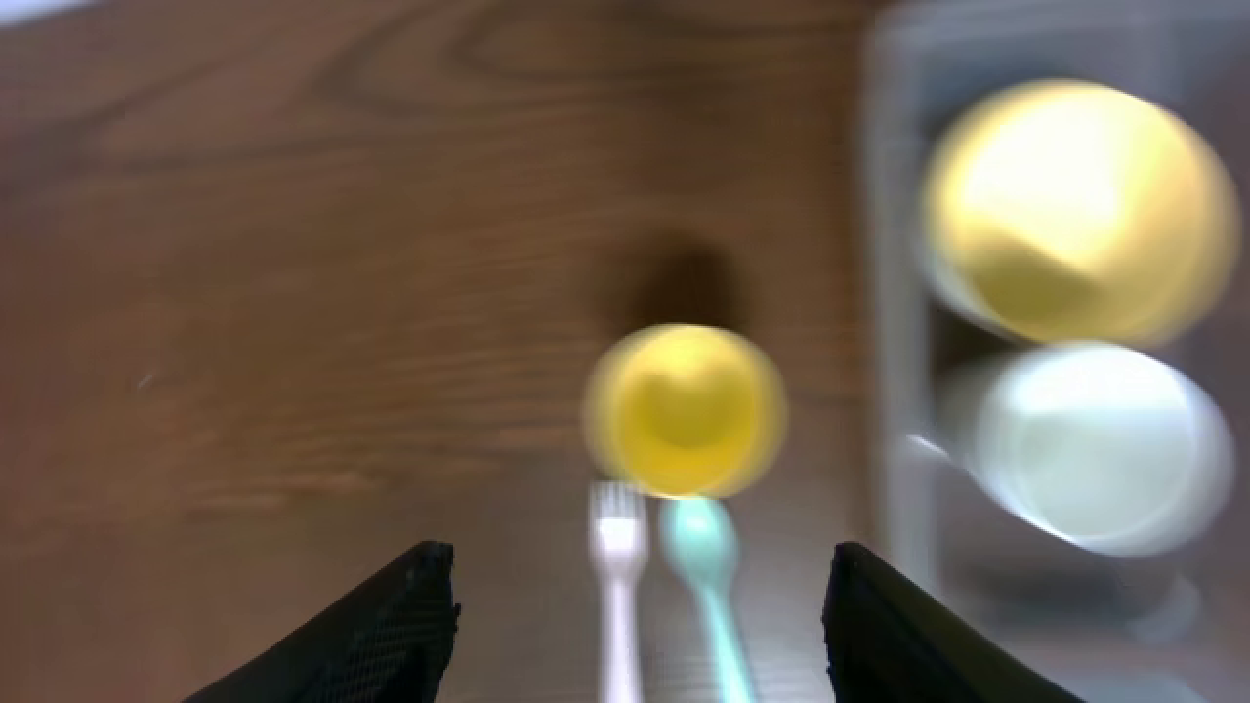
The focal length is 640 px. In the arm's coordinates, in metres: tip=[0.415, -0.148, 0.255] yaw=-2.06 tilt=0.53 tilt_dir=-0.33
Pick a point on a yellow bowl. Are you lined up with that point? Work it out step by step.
Yellow bowl: at (684, 416)
Spot straight below the gripper: (666, 456)
Gap right in the image ≈ 0.008 m
Gap up in the image ≈ 0.017 m
Image right, in the arm's axes = (cos(yaw), sin(yaw)) = (cos(-2.06), sin(-2.06)) = (-0.470, -0.883)
Image up, in the arm's axes = (-sin(yaw), cos(yaw)) = (0.883, -0.470)
Move = gap right · image right + gap up · image up = 0.008 · (-0.470, -0.883) + 0.017 · (0.883, -0.470) = (0.011, -0.015) m
New position = tip + move = (0.415, -0.148) + (0.011, -0.015) = (0.426, -0.163) m
Distance to move = √(0.011² + (-0.015)²) = 0.019 m
Lined up (within 0.02 m)? 0.019 < 0.02, so yes
